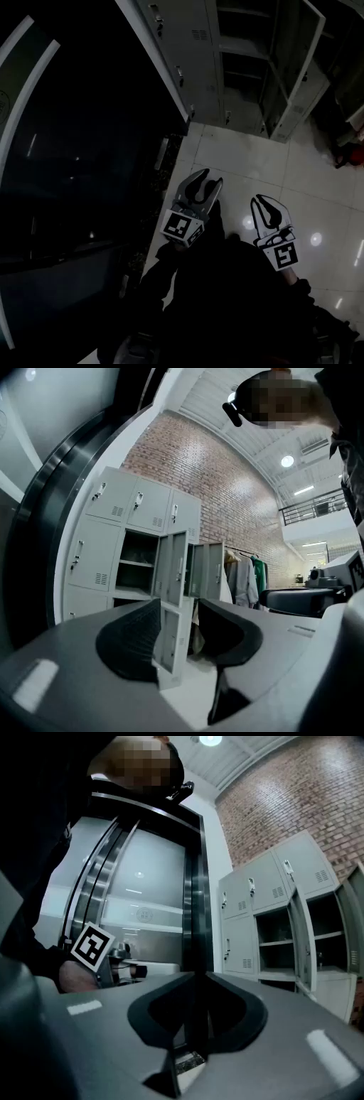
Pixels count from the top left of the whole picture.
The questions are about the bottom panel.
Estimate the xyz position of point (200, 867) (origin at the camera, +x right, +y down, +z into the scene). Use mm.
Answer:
(188, -563, 1104)

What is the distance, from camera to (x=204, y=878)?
1.020 m

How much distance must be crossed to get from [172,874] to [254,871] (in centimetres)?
81.8

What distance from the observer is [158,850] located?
115.0 centimetres

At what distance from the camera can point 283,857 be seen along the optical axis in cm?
48.2

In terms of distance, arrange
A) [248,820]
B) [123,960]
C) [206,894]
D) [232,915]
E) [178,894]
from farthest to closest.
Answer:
1. [248,820]
2. [178,894]
3. [206,894]
4. [232,915]
5. [123,960]

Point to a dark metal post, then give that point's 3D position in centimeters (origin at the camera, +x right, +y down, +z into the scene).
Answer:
[193, 879], at (12.7, -44.5, 118.4)

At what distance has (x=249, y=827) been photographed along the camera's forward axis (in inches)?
47.79

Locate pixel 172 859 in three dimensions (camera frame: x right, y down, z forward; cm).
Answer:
(-12.9, -68.5, 119.3)

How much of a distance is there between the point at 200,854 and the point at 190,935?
3.072 ft

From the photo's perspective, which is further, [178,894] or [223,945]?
[178,894]

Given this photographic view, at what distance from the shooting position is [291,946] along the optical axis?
1.939 ft

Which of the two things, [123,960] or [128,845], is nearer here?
[123,960]

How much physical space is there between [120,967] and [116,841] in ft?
4.399

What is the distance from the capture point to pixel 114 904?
0.824 meters

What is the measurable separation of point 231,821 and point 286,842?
1.886 metres

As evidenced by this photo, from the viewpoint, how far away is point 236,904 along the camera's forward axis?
32.66 inches

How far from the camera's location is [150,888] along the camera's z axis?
0.994 m
